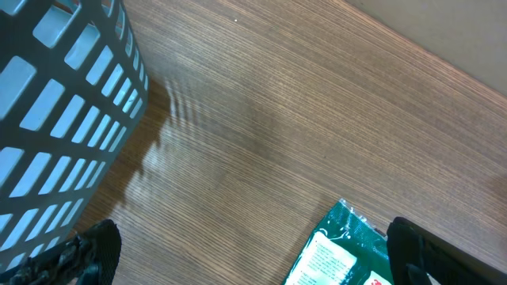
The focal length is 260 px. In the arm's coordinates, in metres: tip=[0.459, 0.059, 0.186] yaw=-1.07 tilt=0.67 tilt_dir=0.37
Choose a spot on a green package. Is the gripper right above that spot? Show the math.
Green package: pixel (342, 258)
Spot straight below the gripper: (233, 209)
Error right in the image ≈ 0.120 m
Error up in the image ≈ -0.051 m
Image right, in the arm's axes = (cos(yaw), sin(yaw)) = (cos(-1.07), sin(-1.07)) = (0.480, -0.877)
Image up, in the arm's axes = (-sin(yaw), cos(yaw)) = (0.877, 0.480)
Move = error right × image right + error up × image up = 0.120 × (0.480, -0.877) + (-0.051) × (0.877, 0.480) = (0.013, -0.130) m
Goal = tip + move = (0.459, 0.059) + (0.013, -0.130) = (0.472, -0.071) m
Length of the move = √(0.013² + (-0.130)²) = 0.131 m
Lined up (within 0.02 m)? 0.131 ≥ 0.02, so no
